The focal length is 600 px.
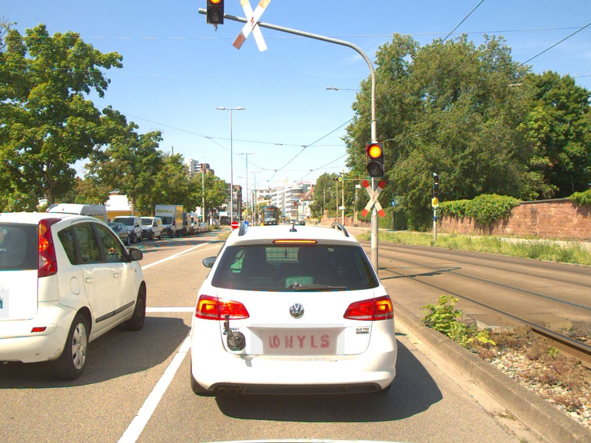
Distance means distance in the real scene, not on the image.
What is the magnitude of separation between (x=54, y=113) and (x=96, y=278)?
34246 millimetres

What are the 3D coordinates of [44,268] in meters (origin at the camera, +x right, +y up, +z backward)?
(-2.22, -0.40, -5.24)

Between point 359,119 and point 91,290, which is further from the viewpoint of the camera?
point 359,119

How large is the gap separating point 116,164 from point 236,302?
43.0 metres

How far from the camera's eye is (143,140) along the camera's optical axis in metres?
55.5

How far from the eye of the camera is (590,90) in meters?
78.8

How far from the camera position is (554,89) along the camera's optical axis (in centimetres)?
7897

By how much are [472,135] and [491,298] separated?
141ft

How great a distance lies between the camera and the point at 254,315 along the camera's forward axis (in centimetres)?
466

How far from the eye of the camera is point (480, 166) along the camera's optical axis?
51394mm

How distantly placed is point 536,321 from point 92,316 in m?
5.70

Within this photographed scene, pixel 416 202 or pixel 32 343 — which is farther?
pixel 416 202

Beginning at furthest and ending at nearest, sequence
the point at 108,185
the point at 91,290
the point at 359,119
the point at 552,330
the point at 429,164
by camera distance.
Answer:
1. the point at 359,119
2. the point at 429,164
3. the point at 108,185
4. the point at 552,330
5. the point at 91,290

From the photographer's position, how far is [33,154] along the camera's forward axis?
33.7 meters

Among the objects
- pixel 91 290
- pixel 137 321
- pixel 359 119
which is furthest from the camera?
pixel 359 119

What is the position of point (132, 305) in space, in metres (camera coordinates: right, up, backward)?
(-2.10, -1.03, -7.63)

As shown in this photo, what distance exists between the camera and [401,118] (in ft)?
189

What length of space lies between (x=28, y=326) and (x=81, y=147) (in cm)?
3229

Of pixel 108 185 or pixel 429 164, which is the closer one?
pixel 108 185

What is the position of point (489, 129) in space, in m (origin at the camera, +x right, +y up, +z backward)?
(16.74, 7.63, -51.85)

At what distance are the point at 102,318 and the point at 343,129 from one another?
54872 mm

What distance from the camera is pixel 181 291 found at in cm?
1273

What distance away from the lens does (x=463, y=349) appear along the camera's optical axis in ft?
21.1
